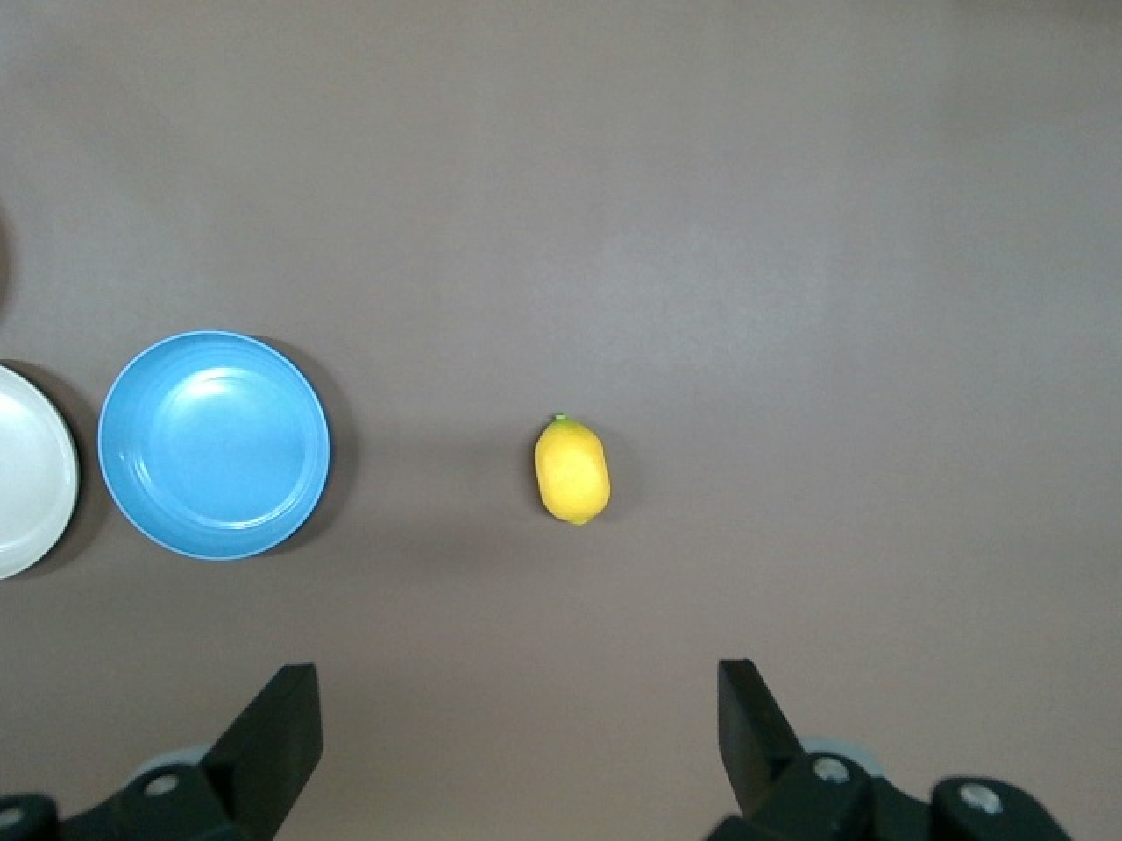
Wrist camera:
Would someone be mistaken to describe the lemon at x=570, y=465 as smaller than the blue plate at x=213, y=433?
(A) yes (B) no
B
Which image half, right or left, should the arm drop a lid in so it is on the other side from the blue plate at x=213, y=433?
(A) left (B) right
B
Does the blue plate at x=213, y=433 need a bigger clear spot on the shelf than the lemon at x=570, y=465 before the robot sets it down?
(A) no (B) yes
B
